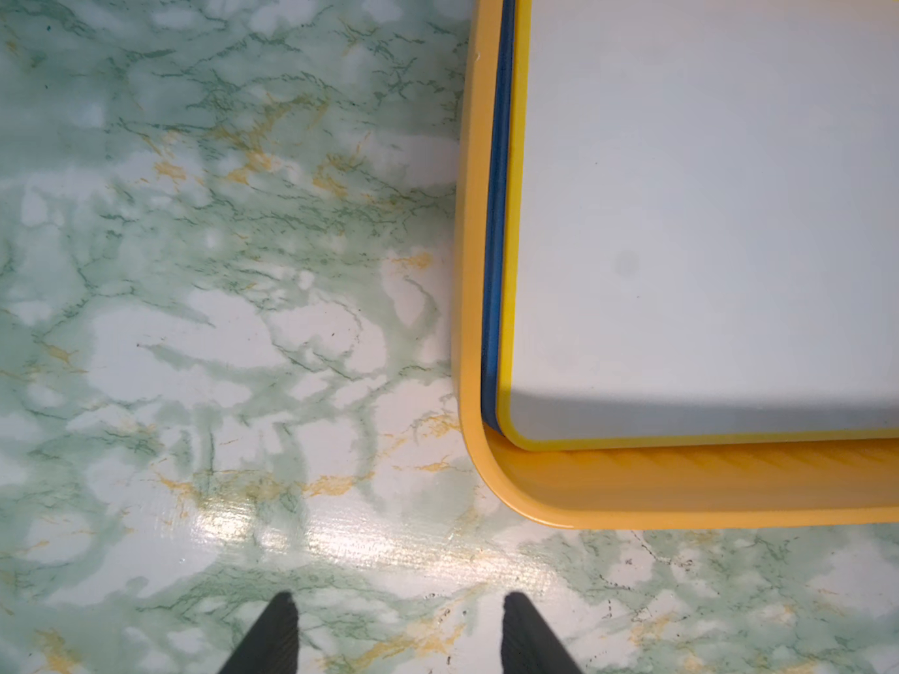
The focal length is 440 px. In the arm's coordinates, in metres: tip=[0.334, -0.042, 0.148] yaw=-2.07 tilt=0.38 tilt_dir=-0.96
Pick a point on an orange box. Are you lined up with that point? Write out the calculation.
Orange box: at (746, 485)
Where the gripper would land: (344, 435)
Error right in the picture: about 0.179 m
Error up in the picture: about -0.015 m
Picture right, in the arm's axes = (cos(yaw), sin(yaw)) = (cos(-2.07), sin(-2.07)) = (-0.479, -0.878)
Picture up, in the arm's axes = (-sin(yaw), cos(yaw)) = (0.878, -0.479)
Move = error right * picture right + error up * picture up = 0.179 * (-0.479, -0.878) + (-0.015) * (0.878, -0.479) = (-0.099, -0.150) m
Target = tip + move = (0.334, -0.042) + (-0.099, -0.150) = (0.235, -0.192) m
Distance to move = sqrt((-0.099)^2 + (-0.150)^2) = 0.180 m
Lined up (within 0.02 m)? 0.180 >= 0.02, so no
